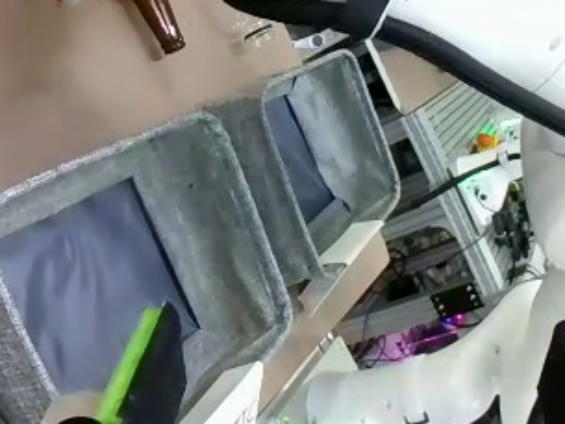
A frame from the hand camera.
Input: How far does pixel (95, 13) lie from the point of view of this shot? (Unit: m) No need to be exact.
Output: Somewhere near 0.71 m.
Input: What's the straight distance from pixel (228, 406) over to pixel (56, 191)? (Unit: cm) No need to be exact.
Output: Around 23 cm, point to point.
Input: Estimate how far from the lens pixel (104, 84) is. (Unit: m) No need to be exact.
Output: That's 0.68 m.
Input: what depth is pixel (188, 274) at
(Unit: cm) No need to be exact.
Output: Estimated at 66 cm.
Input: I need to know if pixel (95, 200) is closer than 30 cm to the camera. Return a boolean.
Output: False
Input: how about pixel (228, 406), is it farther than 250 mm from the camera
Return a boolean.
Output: True
